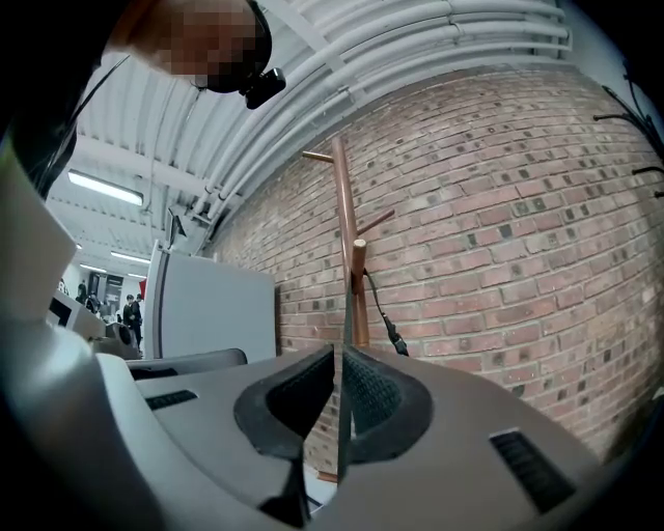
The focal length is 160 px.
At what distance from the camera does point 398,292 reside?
0.48m

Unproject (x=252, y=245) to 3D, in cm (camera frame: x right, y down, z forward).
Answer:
(-66.5, -17.4, 120.0)

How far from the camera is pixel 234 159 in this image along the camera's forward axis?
131.0 cm

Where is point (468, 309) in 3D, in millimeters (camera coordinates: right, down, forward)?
(376, 120, 349)

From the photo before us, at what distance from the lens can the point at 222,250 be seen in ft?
5.88

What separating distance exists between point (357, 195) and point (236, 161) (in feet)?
5.15

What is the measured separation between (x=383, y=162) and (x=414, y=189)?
0.22 meters

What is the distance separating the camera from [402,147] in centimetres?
56.4

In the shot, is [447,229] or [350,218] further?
[447,229]

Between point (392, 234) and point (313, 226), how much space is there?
1.348 ft

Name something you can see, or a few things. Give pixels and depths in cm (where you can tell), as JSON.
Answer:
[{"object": "clasp", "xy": [389, 328]}, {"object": "pole", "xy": [347, 208], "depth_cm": 28.5}]

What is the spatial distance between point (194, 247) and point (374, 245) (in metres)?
3.44

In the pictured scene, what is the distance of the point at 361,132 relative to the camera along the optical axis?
0.74m

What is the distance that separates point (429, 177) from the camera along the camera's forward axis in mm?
478

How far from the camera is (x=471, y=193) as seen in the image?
38.3 centimetres

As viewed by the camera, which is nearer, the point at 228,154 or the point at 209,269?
the point at 209,269

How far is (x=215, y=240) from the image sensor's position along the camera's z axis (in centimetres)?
224.2
